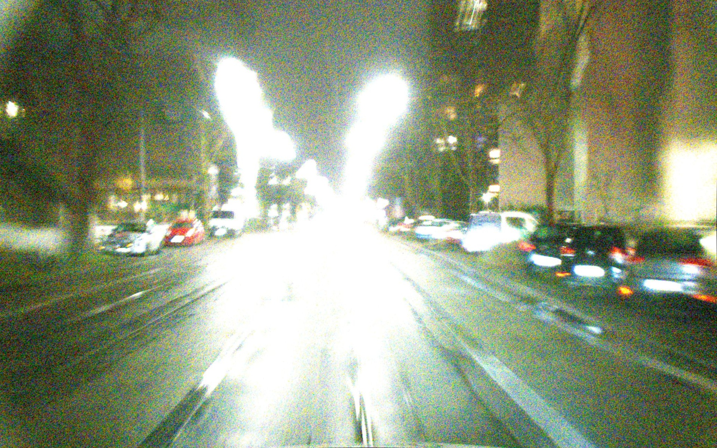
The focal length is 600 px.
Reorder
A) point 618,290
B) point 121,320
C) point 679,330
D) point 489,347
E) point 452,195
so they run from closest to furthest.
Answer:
1. point 489,347
2. point 679,330
3. point 121,320
4. point 618,290
5. point 452,195

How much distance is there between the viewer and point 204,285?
1363cm

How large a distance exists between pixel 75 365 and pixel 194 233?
92.7ft

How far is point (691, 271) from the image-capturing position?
956 centimetres

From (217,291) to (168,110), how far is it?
70.5m

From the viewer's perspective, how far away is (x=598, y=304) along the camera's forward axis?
11423mm

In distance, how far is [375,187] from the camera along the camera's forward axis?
244 ft

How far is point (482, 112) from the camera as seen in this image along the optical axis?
33.7 m

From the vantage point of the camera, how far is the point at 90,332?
8.19 m

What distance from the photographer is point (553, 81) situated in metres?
19.7

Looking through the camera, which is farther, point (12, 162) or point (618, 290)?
point (12, 162)

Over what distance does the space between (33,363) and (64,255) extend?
1584 centimetres

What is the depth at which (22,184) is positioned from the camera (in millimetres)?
33518

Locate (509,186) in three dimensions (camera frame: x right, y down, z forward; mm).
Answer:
(12839, -2900, 53444)

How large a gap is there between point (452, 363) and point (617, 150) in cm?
2972

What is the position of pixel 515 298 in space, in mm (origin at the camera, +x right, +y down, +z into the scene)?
(3121, 1538, 12488)

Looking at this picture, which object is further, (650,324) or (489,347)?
(650,324)

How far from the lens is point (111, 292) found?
12587 millimetres

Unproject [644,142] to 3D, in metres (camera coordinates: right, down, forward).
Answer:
(15.10, -3.99, 32.49)

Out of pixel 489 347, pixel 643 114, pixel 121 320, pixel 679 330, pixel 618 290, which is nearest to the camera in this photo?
pixel 489 347

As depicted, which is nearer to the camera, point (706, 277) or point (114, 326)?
point (114, 326)

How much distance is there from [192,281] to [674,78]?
21419 millimetres

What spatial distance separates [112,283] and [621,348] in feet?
39.1
